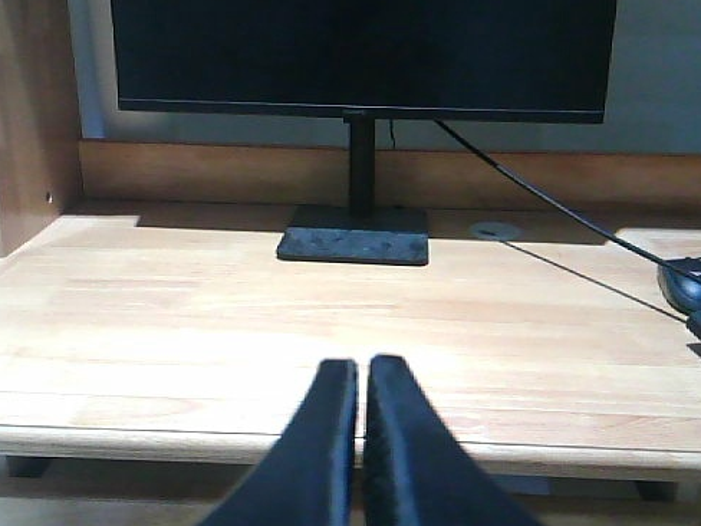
<question>Check which of pixel (193, 508) and pixel (362, 335) is farther from the camera. Use a full sentence.</question>
<answer>Of pixel (193, 508) and pixel (362, 335), the camera is farther from pixel (362, 335).</answer>
<question>At which pixel can you see the mouse, and how far away, in centimeters?</question>
<answer>(691, 286), 68.5 cm</answer>
<question>What's the as-the-crow-flies distance from pixel (533, 280) to pixel (395, 237)? Use a full sentence.</question>
<answer>The Euclidean distance from pixel (533, 280) to pixel (395, 237) measures 17.1 cm.</answer>
<question>which is nearer, the black monitor at (364, 10) or pixel (562, 349)
Use a full sentence.</question>
<answer>For the black monitor at (364, 10) versus pixel (562, 349), closer to the camera is pixel (562, 349).</answer>
